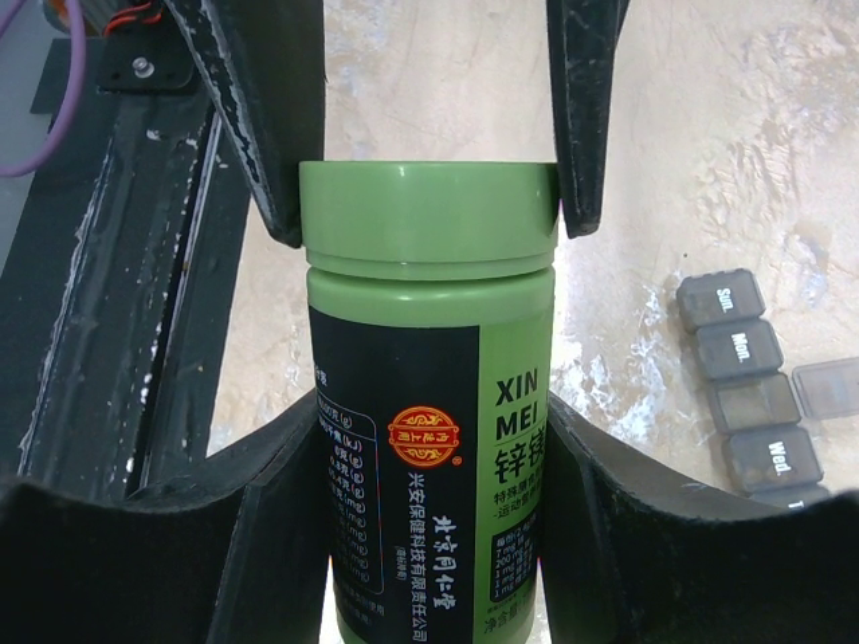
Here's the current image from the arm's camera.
- required jaw opening for the green cap: 0.018m
- the green bottle z-depth: 0.085m
- the green cap measured length: 0.045m
